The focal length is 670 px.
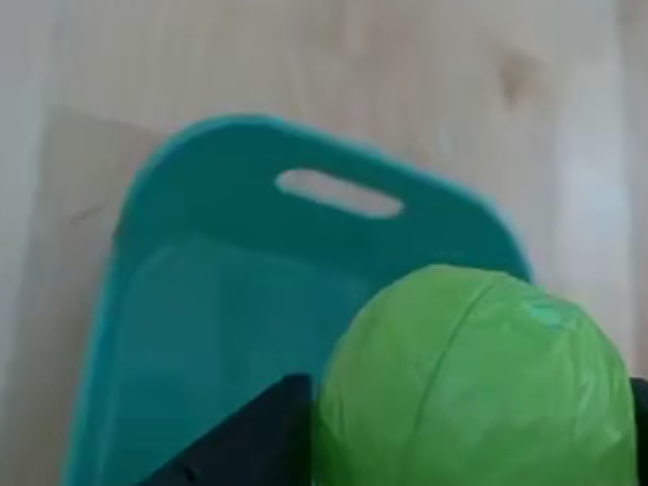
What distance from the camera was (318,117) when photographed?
0.218 meters

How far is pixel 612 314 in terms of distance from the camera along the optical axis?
26.5 centimetres

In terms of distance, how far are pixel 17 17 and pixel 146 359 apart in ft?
0.300

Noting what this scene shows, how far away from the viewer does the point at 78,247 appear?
176 mm

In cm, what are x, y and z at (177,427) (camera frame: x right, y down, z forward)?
(-3.7, 4.7, 17.3)

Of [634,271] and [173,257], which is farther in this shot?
[634,271]

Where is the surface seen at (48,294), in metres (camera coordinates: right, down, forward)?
(-0.066, 0.013, 0.170)

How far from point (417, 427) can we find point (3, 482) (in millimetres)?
115

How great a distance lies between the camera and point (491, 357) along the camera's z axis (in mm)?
84

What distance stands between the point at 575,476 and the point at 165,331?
0.401ft

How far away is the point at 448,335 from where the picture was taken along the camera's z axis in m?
0.087

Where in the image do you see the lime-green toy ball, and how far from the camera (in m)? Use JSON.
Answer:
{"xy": [474, 435], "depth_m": 0.080}

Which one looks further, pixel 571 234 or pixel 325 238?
pixel 571 234

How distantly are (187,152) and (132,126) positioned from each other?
5.4 cm

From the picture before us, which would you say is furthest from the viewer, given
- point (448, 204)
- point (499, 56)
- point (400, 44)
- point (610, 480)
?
point (499, 56)

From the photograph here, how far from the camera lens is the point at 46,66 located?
183mm

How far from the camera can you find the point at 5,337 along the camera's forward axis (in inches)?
6.44

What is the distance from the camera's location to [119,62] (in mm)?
192
